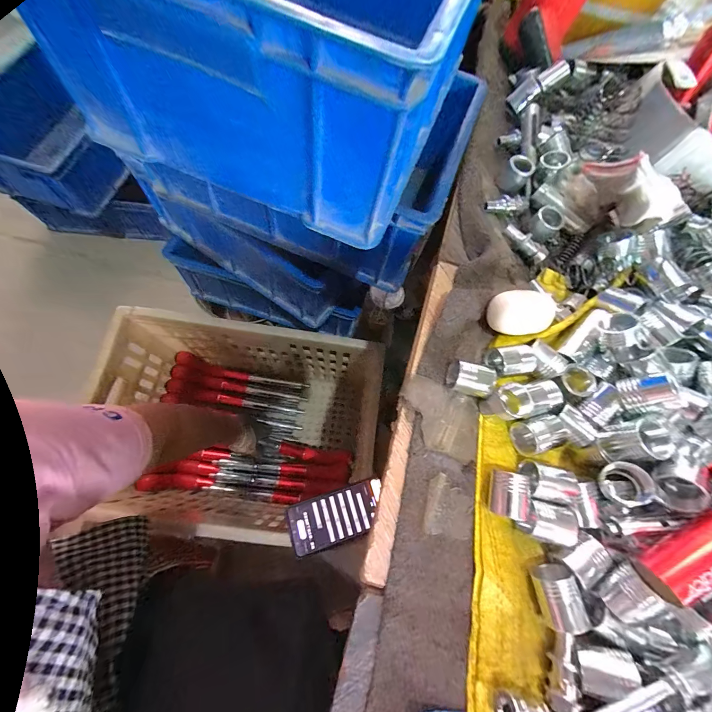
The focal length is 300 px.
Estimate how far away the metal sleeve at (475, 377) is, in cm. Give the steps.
Opposite edges: (447, 374), (496, 385)
Actual size across the line of sight ≈ 4.4 cm
Apparent size = sqrt((496 - 447)^2 + (385 - 374)^2) = 50 px
Distance from the camera = focal length * actual size / apparent size = 300 * 4.4 / 50 = 26.4 cm
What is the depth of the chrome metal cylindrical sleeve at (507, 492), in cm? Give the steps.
Opposite edges: (509, 471), (509, 520)
Actual size across the line of sight ≈ 3.9 cm
Apparent size = 520 - 471 = 49 px
Distance from the camera = focal length * actual size / apparent size = 300 * 3.9 / 49 = 23.9 cm
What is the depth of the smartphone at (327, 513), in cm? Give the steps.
Opposite edges: (287, 527), (379, 496)
Actual size across the line of sight ≈ 15.1 cm
Apparent size = sqrt((379 - 287)^2 + (527 - 496)^2) = 97 px
Distance from the camera = focal length * actual size / apparent size = 300 * 15.1 / 97 = 46.7 cm
